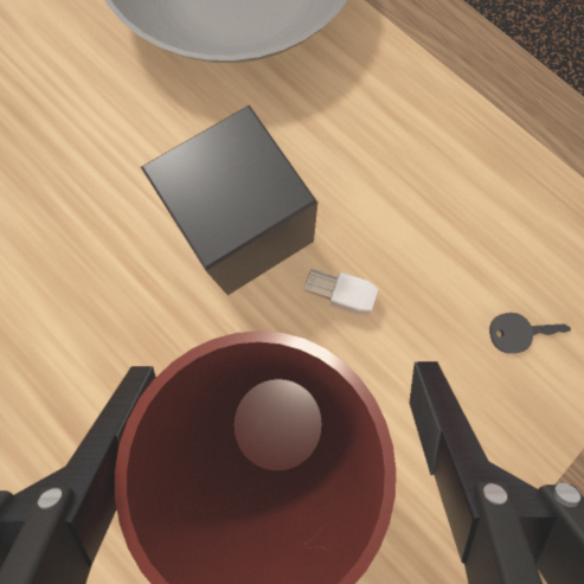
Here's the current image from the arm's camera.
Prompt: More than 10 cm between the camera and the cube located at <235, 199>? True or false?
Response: True

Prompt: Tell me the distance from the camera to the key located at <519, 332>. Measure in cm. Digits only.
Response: 21.9

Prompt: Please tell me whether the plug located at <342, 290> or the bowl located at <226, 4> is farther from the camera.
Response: bowl

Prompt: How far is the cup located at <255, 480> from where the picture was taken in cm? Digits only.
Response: 18.8

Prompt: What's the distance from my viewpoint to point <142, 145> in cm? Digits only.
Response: 24.8

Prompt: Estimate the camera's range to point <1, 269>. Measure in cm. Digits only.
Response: 23.5

